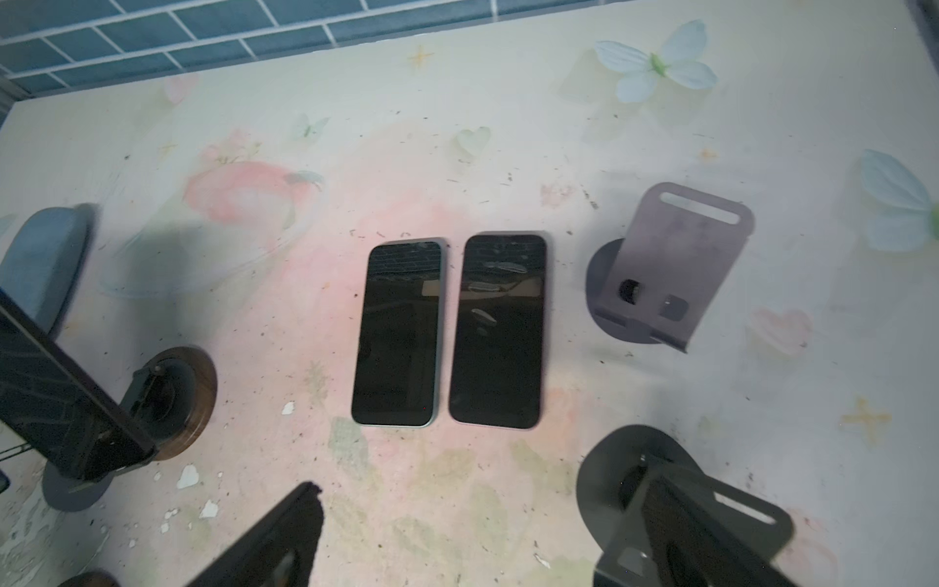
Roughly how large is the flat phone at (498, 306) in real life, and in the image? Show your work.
True span ≈ 14.6 cm
Opposite edges: (494, 426), (502, 233)
Apparent span = √((502 - 494)² + (426 - 233)²) = 193 px
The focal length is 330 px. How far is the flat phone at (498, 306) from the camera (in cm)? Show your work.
Depth = focal length × true span / apparent span = 330 × 14.6 / 193 = 25.0 cm
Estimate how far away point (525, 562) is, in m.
0.223
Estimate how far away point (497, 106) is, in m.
0.341
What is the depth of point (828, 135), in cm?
27.4
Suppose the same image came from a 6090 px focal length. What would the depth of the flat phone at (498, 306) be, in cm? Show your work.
Depth = focal length × true span / apparent span = 6090 × 14.6 / 193 = 460.7 cm
